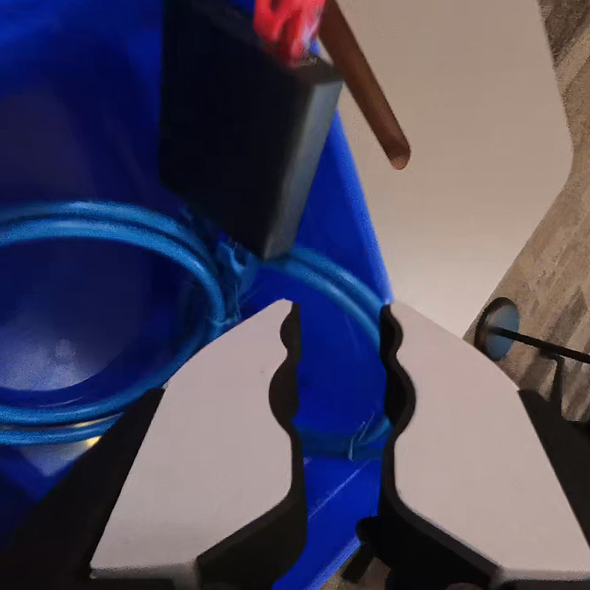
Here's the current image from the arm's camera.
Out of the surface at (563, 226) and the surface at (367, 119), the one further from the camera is the surface at (563, 226).
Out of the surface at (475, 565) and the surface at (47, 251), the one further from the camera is the surface at (47, 251).
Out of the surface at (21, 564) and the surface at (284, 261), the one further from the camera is the surface at (284, 261).
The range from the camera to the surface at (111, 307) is 22.5 centimeters.
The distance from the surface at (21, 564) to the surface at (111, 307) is 16.9 centimeters.
